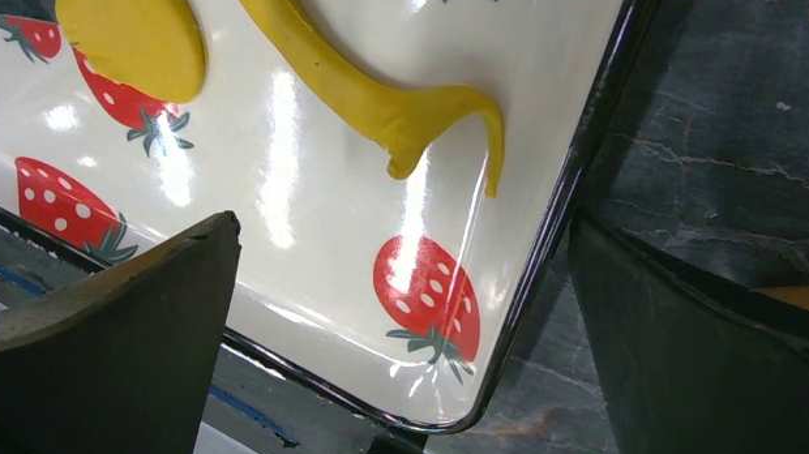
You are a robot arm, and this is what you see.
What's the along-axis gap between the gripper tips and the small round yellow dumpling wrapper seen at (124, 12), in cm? 6.2
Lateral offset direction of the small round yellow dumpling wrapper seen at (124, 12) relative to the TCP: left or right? left
